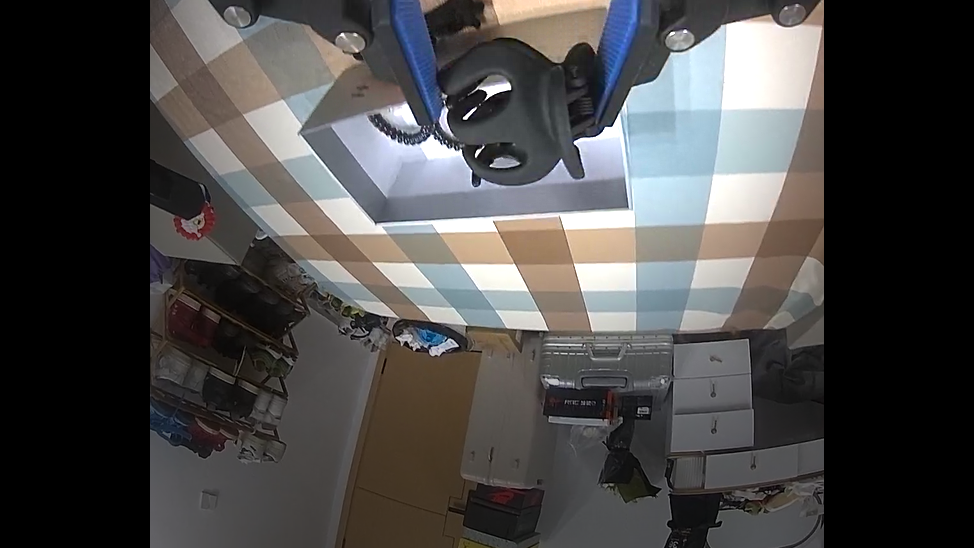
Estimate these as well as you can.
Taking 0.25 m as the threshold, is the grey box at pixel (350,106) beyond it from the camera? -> no
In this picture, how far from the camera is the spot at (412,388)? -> 2.33 m
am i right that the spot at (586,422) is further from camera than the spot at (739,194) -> yes
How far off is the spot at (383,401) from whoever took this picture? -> 2.35 m
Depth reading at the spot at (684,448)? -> 1.28 m
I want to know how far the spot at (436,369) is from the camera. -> 2.33 m
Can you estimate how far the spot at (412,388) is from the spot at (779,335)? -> 2.00 m
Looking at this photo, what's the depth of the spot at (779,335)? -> 1.36 m
